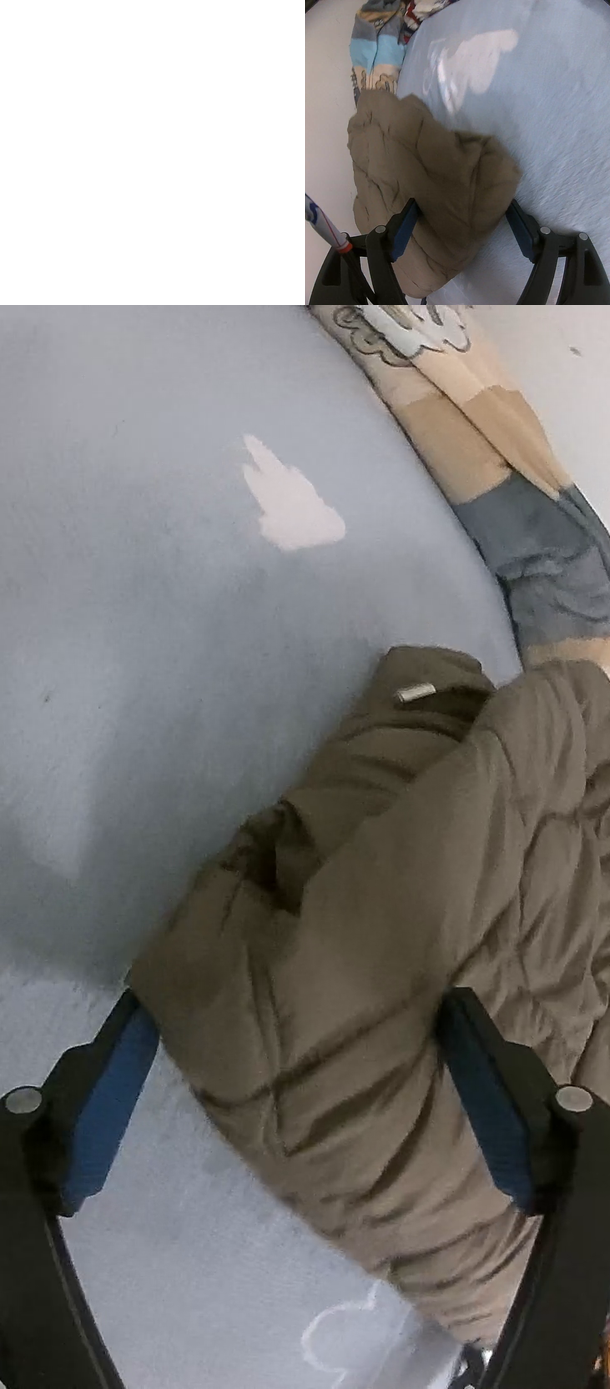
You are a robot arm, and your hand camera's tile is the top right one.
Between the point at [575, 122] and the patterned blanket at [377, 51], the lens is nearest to the point at [575, 122].
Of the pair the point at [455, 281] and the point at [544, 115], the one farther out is the point at [455, 281].
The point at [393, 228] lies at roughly 7.5 cm from the camera.
